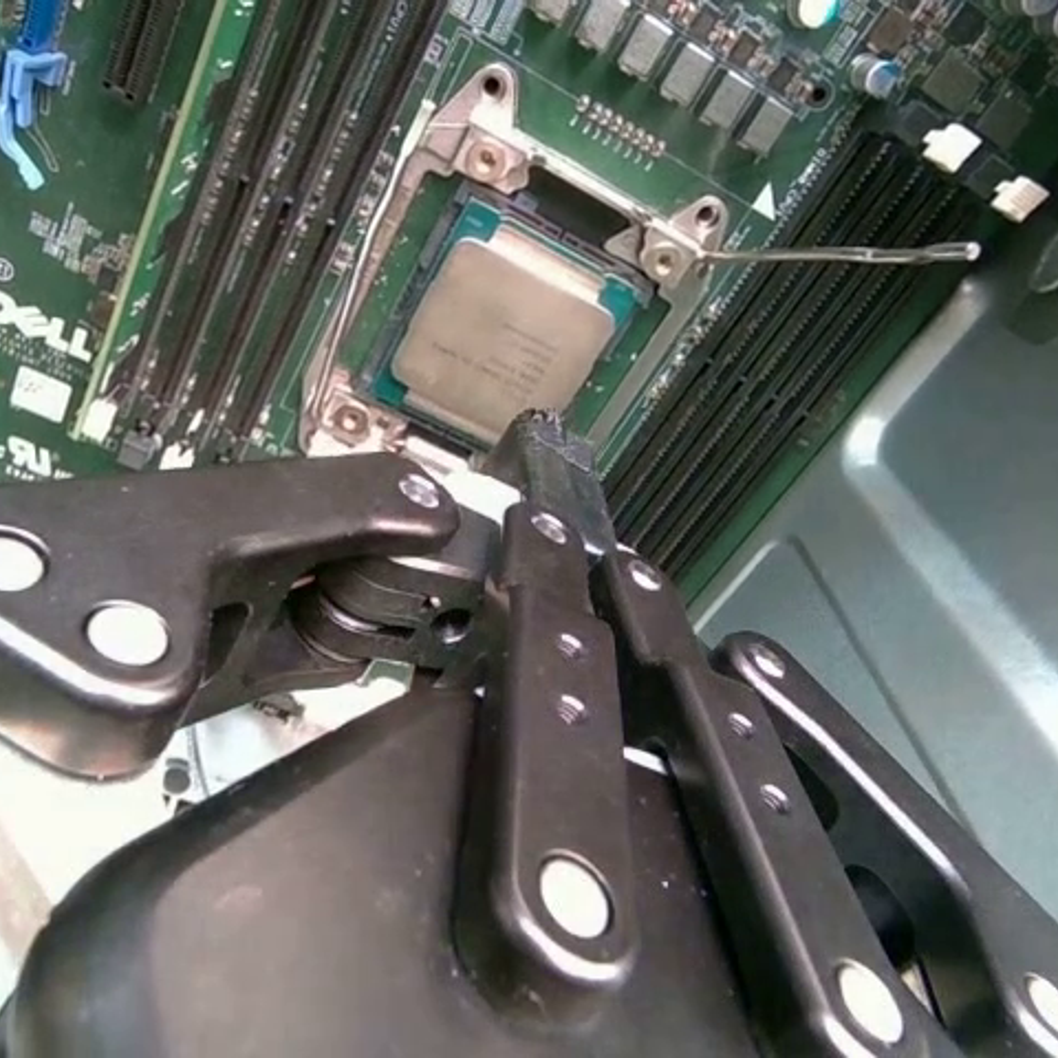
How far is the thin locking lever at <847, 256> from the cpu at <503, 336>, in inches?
I'd say 3.2 in.
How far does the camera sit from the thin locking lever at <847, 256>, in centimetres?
I'd estimate 20.1 cm.
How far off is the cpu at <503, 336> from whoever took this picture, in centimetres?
Approximately 20.4 cm.
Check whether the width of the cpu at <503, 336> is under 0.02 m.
Nope.
